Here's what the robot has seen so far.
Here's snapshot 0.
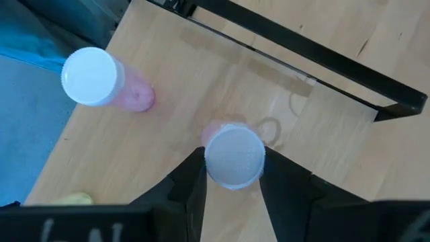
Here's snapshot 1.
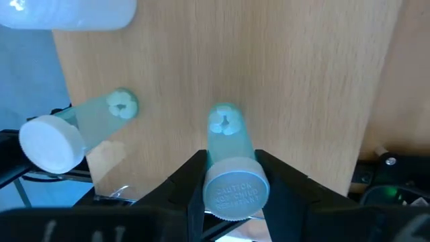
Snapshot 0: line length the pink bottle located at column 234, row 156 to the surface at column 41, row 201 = 0.156 m
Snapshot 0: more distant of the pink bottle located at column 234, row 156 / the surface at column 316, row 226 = the pink bottle located at column 234, row 156
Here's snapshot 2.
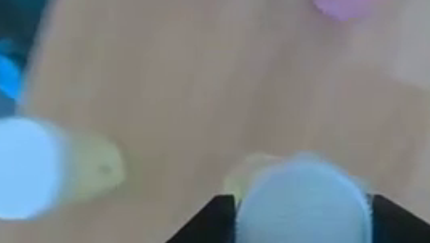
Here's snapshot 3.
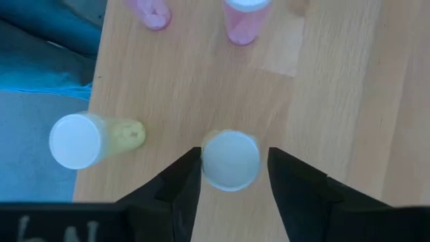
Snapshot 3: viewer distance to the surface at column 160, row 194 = 0.060 m
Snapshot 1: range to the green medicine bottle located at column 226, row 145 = 0.095 m
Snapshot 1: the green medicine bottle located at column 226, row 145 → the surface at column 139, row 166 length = 0.105 m
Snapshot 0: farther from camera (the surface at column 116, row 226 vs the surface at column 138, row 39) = the surface at column 138, row 39
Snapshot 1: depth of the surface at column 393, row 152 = 0.269 m
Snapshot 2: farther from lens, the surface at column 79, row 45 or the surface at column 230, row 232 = the surface at column 79, row 45
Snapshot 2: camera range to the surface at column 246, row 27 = 0.193 m
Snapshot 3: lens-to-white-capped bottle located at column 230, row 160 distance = 0.090 m
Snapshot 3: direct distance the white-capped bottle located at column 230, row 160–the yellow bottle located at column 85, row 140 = 0.067 m
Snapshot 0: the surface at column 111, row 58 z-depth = 0.095 m
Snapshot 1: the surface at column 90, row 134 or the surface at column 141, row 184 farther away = the surface at column 141, row 184
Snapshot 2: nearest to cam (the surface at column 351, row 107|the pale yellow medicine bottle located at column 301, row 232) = the pale yellow medicine bottle located at column 301, row 232
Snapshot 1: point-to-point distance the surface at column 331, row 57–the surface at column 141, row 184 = 0.165 m
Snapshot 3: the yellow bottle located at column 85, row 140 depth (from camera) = 0.098 m
